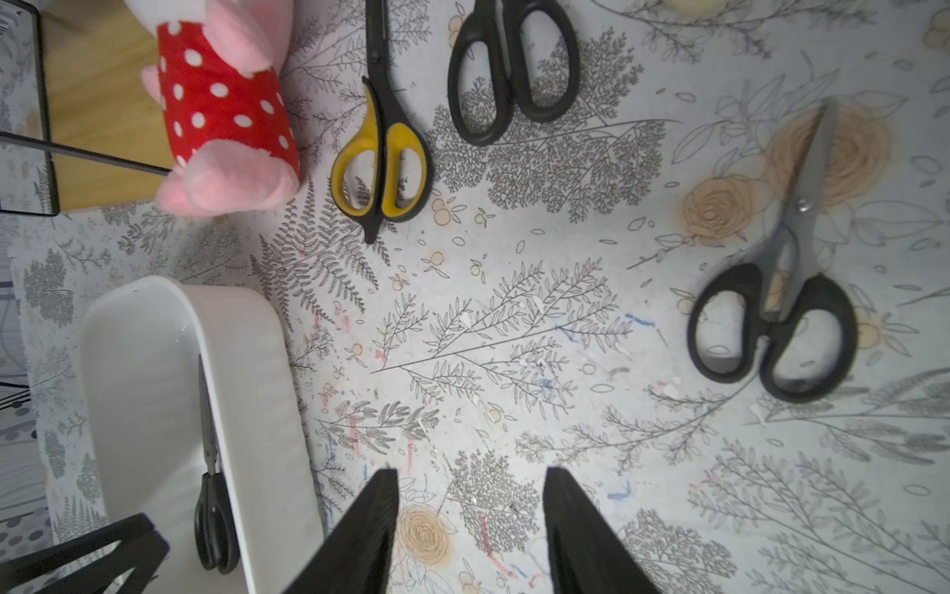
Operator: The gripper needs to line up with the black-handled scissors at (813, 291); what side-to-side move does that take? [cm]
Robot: About 14 cm right.
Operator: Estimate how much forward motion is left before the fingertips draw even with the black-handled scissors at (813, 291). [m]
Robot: I'd say 0.07 m.
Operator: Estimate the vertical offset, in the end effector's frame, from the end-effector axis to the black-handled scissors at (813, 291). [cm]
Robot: Go 3 cm up.
